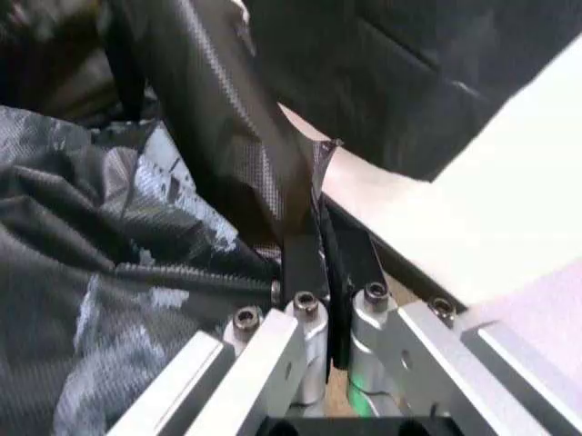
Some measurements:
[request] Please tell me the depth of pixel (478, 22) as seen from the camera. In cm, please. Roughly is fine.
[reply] 28 centimeters
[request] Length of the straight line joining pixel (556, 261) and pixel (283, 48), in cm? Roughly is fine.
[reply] 50 centimeters
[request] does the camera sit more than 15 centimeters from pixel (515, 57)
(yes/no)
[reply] Yes
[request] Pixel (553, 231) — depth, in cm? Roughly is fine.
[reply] 44 centimeters
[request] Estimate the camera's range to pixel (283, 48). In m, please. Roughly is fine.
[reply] 0.36 meters
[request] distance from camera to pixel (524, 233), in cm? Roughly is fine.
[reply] 46 centimeters
